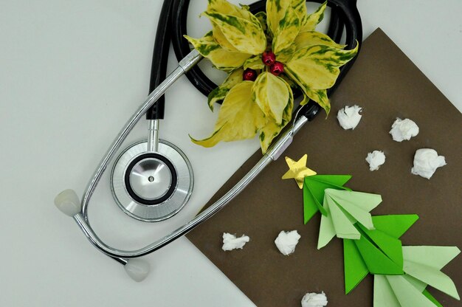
> Quick one: depth of the spot at 235,213?
Options: 21.9 cm | 37.6 cm
37.6 cm
> Where along the depth axis is the yellow paper star, counting from the camera?
Options: 61.6 cm | 22.8 cm | 101.3 cm | 37.5 cm
37.5 cm
> depth from camera for the stethoscope chest piece
Options: 36.9 cm | 55.2 cm
36.9 cm
> I want to know how far the brown paper sheet is from the camera.
Options: 37.6 cm | 18.4 cm | 9.1 cm
37.6 cm
> How far into the scene is the yellow and green petal seen at 236,117, counting from the camera?
Options: 33.9 cm | 70.5 cm | 146.6 cm | 16.3 cm
33.9 cm
> Looking at this photo, what's the depth of the crumpled white paper ball seen at 426,162?
Options: 155.3 cm | 75.7 cm | 36.9 cm
36.9 cm
> At what distance from the camera does the stethoscope metal tubing seen at 200,217 appear?
Options: 11.3 cm | 35.2 cm | 62.1 cm | 19.9 cm
35.2 cm
